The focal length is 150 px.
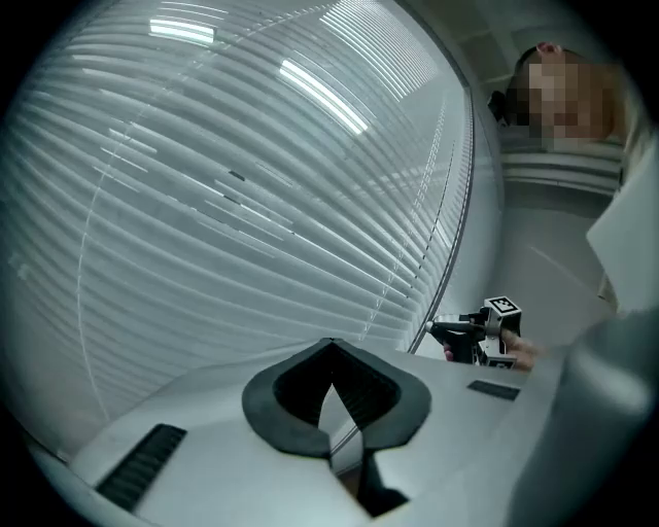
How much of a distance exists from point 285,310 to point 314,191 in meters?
0.14

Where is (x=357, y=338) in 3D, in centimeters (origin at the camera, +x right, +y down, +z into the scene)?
(4.7, 12.9, 25.1)

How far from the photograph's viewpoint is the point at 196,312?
0.12m

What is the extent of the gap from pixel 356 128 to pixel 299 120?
3.30 inches

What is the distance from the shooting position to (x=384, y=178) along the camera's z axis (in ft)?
0.70

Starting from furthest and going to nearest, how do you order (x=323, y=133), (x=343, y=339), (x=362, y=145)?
(x=343, y=339)
(x=362, y=145)
(x=323, y=133)

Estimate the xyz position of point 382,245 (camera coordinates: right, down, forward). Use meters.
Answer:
(0.081, -0.029, 0.236)

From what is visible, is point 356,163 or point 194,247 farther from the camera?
point 356,163

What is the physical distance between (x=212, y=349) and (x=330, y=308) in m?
0.15

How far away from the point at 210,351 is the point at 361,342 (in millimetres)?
233

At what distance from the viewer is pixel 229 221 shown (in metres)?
0.13

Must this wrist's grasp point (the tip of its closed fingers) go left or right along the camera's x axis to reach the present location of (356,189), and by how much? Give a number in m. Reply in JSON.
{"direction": "right", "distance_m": 0.026}

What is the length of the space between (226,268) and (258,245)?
40 mm

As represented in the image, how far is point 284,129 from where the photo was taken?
131 millimetres

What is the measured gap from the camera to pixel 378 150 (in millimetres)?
197

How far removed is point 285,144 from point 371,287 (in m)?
0.23

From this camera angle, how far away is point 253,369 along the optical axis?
0.17 meters

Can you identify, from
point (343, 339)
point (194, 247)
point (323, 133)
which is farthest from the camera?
point (343, 339)

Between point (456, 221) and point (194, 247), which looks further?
point (456, 221)

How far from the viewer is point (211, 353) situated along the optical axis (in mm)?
136

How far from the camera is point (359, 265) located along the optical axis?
22.0 centimetres

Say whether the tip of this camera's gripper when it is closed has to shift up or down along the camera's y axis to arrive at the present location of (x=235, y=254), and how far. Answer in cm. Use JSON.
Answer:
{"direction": "up", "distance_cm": 6.2}

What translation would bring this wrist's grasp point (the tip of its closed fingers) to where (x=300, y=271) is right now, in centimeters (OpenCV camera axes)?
(-4.3, -4.5, 6.6)

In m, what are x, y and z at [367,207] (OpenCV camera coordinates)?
(0.051, -0.079, 0.207)

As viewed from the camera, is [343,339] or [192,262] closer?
[192,262]

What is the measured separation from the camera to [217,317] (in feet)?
0.45

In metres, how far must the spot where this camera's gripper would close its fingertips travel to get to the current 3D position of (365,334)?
0.17
